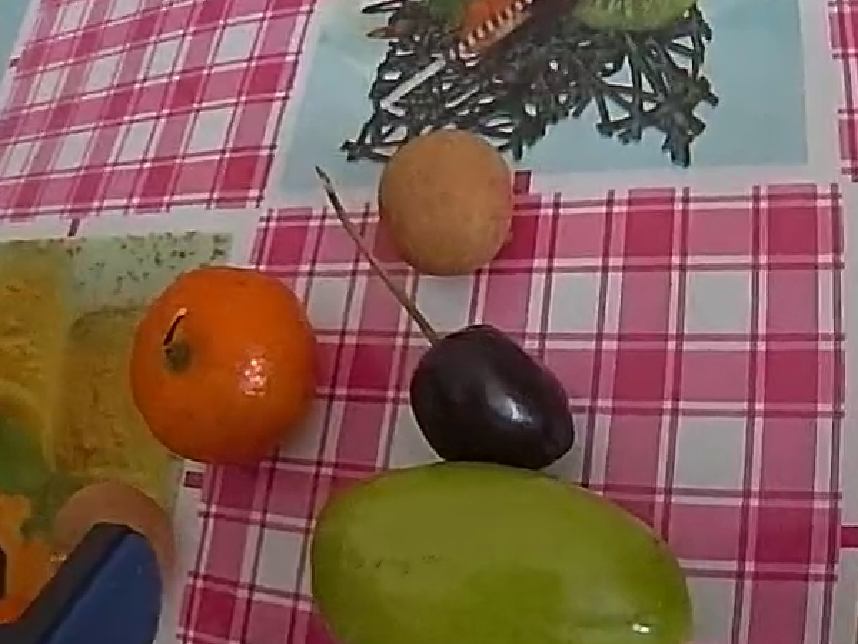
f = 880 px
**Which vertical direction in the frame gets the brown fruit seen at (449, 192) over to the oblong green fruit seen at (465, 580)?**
down

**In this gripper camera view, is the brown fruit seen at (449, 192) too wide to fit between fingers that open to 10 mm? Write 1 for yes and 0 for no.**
1

